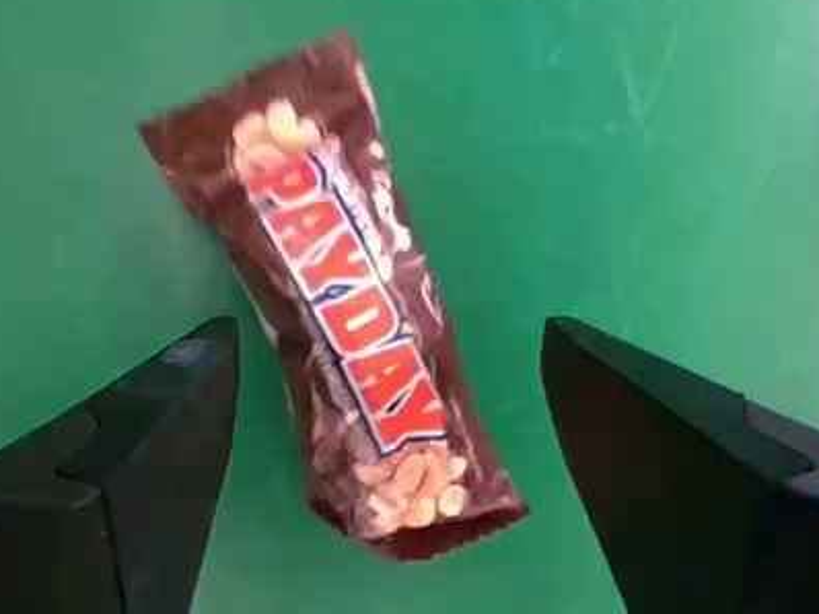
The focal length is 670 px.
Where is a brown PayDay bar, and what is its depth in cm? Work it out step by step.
Location: (344, 330)
Endpoints: (241, 76), (459, 547)
Apparent size = √((459 - 241)² + (547 - 76)²) = 519 px
Actual size ≈ 9.1 cm
Depth = focal length · actual size / apparent size = 670 · 9.1 / 519 = 11.7 cm
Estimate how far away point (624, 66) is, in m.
0.151
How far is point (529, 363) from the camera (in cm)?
13.9
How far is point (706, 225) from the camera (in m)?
0.149
